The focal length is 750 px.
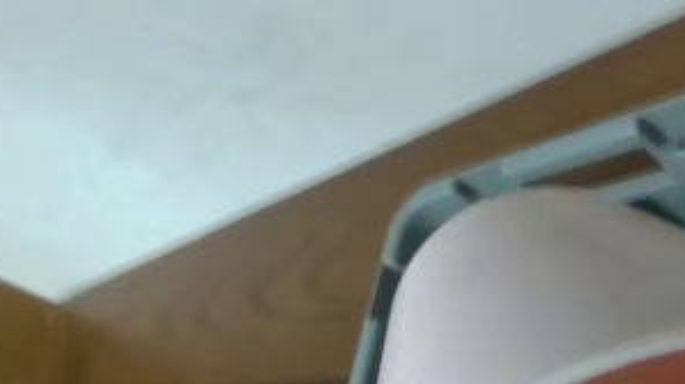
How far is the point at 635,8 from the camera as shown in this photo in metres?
0.436

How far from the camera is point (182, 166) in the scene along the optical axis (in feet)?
2.411

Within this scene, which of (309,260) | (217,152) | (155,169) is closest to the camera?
(309,260)

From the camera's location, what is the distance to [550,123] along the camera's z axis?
47.5 cm

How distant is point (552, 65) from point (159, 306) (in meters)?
0.556

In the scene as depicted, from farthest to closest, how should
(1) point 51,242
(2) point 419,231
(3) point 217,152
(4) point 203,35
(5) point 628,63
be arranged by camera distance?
(1) point 51,242 > (3) point 217,152 > (4) point 203,35 > (5) point 628,63 > (2) point 419,231

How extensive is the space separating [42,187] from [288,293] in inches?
15.25

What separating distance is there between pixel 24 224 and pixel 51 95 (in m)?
0.364

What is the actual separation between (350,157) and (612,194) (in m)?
0.344

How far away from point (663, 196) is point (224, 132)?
430 mm

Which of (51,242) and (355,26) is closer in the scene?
(355,26)

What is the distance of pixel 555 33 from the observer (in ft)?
1.536

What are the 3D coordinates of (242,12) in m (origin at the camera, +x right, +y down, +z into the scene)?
(-0.069, -0.122, 0.525)

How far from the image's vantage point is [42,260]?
1099mm

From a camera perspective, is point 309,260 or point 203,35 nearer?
point 203,35

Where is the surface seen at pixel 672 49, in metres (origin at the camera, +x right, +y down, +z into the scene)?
(0.184, -0.079, 0.424)

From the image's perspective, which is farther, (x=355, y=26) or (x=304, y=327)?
(x=304, y=327)

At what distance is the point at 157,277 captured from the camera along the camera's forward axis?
0.921m

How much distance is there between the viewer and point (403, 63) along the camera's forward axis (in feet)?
1.738

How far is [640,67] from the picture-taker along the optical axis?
43.7 centimetres

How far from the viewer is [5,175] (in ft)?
2.839

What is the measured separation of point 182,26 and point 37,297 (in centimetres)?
87.6

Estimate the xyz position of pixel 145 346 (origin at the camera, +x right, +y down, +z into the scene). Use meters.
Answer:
(-0.225, 0.177, 0.842)
